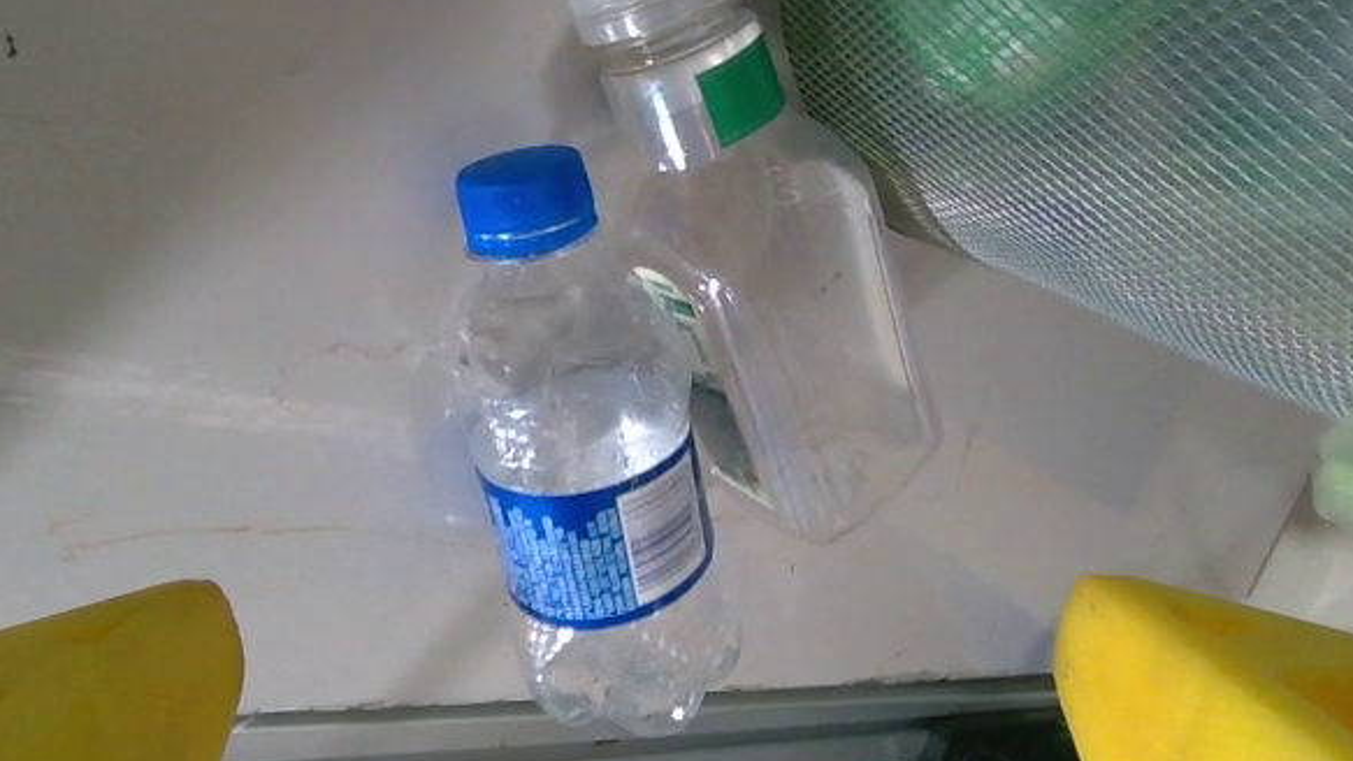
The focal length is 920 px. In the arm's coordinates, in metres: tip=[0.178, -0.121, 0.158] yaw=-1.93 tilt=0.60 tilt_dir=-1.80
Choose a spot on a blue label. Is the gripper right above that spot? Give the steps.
Blue label: pixel (569, 553)
Spot straight below the gripper: (281, 255)
Gap right in the image ~ 0.044 m
Gap up in the image ~ -0.071 m
Image right, in the arm's axes = (cos(yaw), sin(yaw)) = (cos(-1.93), sin(-1.93)) = (-0.352, -0.936)
Image up, in the arm's axes = (-sin(yaw), cos(yaw)) = (0.936, -0.352)
Move = gap right * image right + gap up * image up = 0.044 * (-0.352, -0.936) + (-0.071) * (0.936, -0.352) = (-0.082, -0.016) m
Target = tip + move = (0.178, -0.121) + (-0.082, -0.016) = (0.096, -0.137) m
Length of the move = sqrt((-0.082)**2 + (-0.016)**2) = 0.084 m
Lined up (within 0.02 m)? 0.084 >= 0.02, so no
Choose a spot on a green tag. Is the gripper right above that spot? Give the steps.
Green tag: pixel (741, 91)
Spot straight below the gripper: (281, 255)
Gap right in the image ~ 0.100 m
Gap up in the image ~ 0.030 m
Image right, in the arm's axes = (cos(yaw), sin(yaw)) = (cos(-1.93), sin(-1.93)) = (-0.352, -0.936)
Image up, in the arm's axes = (-sin(yaw), cos(yaw)) = (0.936, -0.352)
Move = gap right * image right + gap up * image up = 0.100 * (-0.352, -0.936) + 0.030 * (0.936, -0.352) = (-0.007, -0.104) m
Target = tip + move = (0.178, -0.121) + (-0.007, -0.104) = (0.171, -0.225) m
Length of the move = sqrt((-0.007)**2 + (-0.104)**2) = 0.104 m
Lined up (within 0.02 m)? 0.104 >= 0.02, so no
